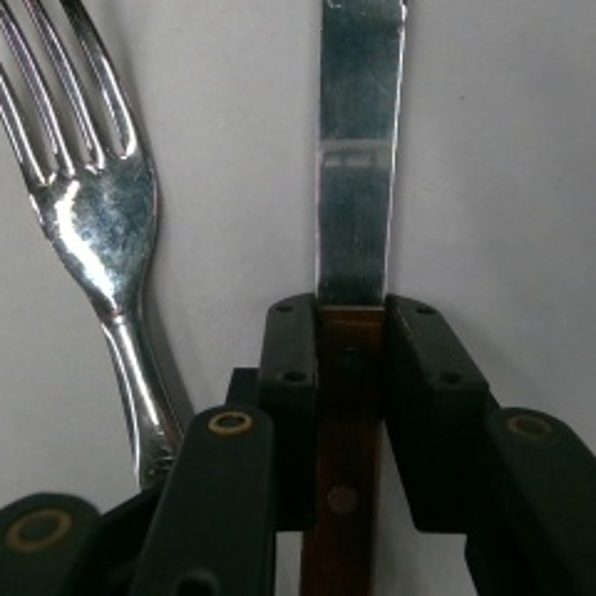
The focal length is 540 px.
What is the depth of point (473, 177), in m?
0.101
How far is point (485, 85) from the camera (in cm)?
9.8
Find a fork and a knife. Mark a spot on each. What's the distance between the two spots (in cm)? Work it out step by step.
Fork: at (93, 187), depth ~ 10.1 cm
Knife: at (343, 433), depth ~ 9.0 cm
Difference in the image plane ~ 6.3 cm
Depth difference = 10.1 - 9.0 = 1.1 cm
Straight-line distance = sqrt(difference in the image plane**2 + depth difference**2) = sqrt(6.3**2 + 1.1**2) = 6.4 cm
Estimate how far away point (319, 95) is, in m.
0.098
